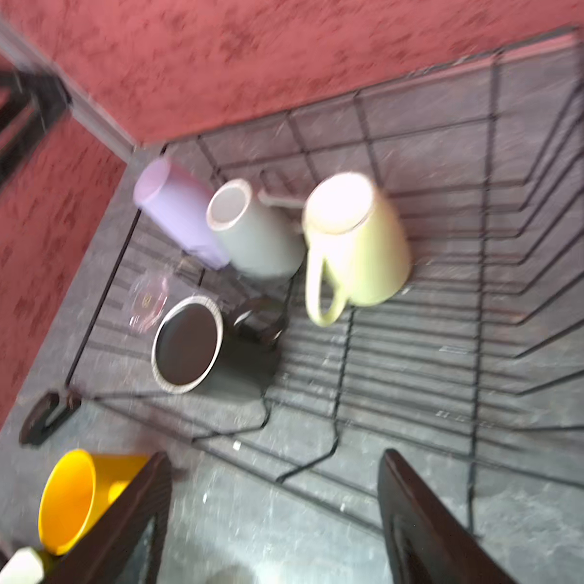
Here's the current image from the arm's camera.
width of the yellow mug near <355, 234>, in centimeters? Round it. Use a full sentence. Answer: For the yellow mug near <355, 234>, the width is 8 cm.
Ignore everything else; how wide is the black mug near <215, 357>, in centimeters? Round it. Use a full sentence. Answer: Width-wise, the black mug near <215, 357> comes in at 7 cm.
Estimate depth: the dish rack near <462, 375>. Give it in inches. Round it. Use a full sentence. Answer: The estimated depth of the dish rack near <462, 375> from the camera is 11 in.
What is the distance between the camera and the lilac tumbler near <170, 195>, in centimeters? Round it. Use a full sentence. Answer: From the viewpoint of this photo, the lilac tumbler near <170, 195> is 36 cm away.
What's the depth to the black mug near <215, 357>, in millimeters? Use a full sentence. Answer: Along the camera's viewing axis, the black mug near <215, 357> is 267 mm out.
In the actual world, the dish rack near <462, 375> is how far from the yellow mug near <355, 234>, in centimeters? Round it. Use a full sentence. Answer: The dish rack near <462, 375> and the yellow mug near <355, 234> sit about 16 cm from each other.
